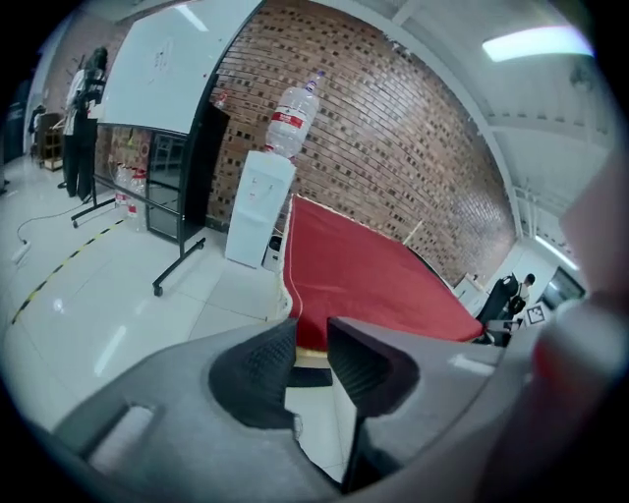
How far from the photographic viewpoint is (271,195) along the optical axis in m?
0.89

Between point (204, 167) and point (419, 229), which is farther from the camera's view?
point (419, 229)

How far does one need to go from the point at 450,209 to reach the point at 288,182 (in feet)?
6.43

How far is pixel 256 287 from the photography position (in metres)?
1.04

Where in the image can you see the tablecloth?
[373,281]

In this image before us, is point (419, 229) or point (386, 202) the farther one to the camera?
point (419, 229)

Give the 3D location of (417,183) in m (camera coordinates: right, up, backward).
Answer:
(1.060, 0.663, -1.273)

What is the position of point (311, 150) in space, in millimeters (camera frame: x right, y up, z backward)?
(-20, 794, -1089)

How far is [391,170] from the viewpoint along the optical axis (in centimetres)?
120.4

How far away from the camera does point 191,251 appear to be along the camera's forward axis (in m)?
0.90

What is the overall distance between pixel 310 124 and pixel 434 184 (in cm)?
142.5

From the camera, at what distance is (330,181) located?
1.23 meters

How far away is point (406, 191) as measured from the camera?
131.2 centimetres

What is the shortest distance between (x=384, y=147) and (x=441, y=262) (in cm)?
192.4

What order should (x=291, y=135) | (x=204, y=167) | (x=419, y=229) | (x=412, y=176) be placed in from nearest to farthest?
(x=291, y=135), (x=204, y=167), (x=412, y=176), (x=419, y=229)

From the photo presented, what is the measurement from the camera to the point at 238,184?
46.01 inches

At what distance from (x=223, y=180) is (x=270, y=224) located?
676 millimetres

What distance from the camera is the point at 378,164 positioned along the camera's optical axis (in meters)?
1.17
